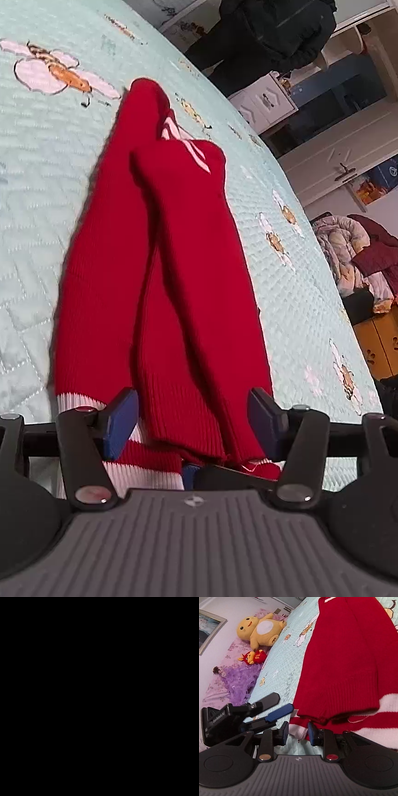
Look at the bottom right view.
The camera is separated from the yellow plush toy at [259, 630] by 114.7 cm.
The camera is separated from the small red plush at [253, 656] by 115.5 cm.
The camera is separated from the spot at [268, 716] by 21.5 cm.
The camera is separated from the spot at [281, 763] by 5.1 cm.
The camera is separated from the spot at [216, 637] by 118.3 cm.
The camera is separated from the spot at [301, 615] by 68.6 cm.
